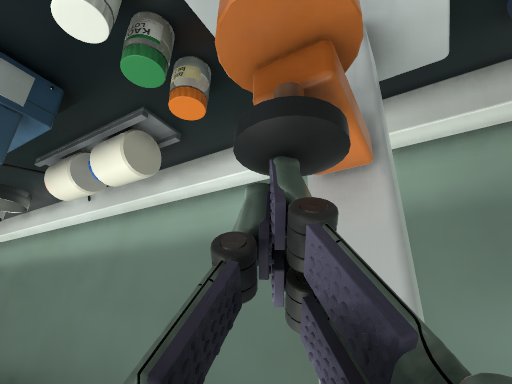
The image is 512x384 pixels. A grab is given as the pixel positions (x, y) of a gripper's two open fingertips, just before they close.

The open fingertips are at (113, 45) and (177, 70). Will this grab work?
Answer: Yes

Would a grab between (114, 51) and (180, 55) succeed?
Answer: Yes

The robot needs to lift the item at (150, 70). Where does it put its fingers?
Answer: [[115, 42], [177, 66]]

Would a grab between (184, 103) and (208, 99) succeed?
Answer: No

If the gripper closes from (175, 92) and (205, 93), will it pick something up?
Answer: No

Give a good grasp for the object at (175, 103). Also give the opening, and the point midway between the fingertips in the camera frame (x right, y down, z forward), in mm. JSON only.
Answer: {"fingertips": [[163, 86], [215, 98]], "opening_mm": 78, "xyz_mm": [-100, -150, 440]}

